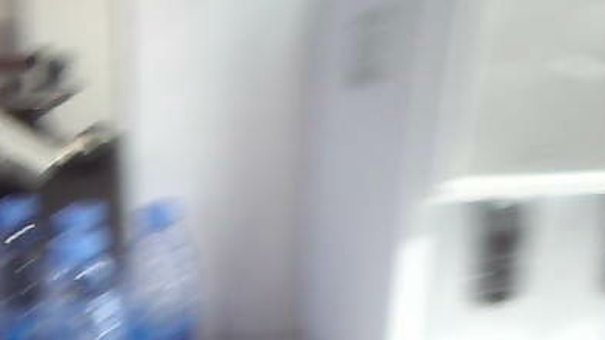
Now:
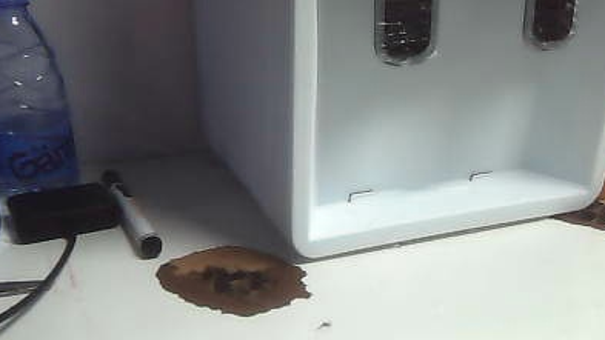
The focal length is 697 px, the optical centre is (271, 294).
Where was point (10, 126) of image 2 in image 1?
[144, 321]
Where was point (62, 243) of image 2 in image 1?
out of view
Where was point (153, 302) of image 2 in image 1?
out of view
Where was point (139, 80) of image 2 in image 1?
[250, 276]
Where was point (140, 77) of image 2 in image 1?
[252, 274]
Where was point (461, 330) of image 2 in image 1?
out of view
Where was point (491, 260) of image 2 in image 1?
out of view
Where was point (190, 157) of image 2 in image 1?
out of view
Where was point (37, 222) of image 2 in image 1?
out of view
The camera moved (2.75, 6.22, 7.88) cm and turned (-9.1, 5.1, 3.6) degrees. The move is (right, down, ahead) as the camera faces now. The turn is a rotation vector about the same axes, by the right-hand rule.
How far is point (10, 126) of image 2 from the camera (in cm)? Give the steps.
In image 1: (144, 321)
Lens distortion: small
Corrected for the turn = (144, 321) rotated by (9.1, -5.1, -3.6) degrees = (76, 219)
Parallax in y = 219 - 126 = 93 px
Pixels from centre = 219 - 294 = -75 px
Depth = (focal length · move down - pixels from centre · move ahead) / parallax = (697 · 6.22 - (-75) · 7.88) / 93 = (4335.34 - (-591)) / 93 = 4926.34 / 93 = 53.0 cm
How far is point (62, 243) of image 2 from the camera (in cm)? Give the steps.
In image 1: out of view, so can't triangulate
Depth by eye ≈ 50.3 cm
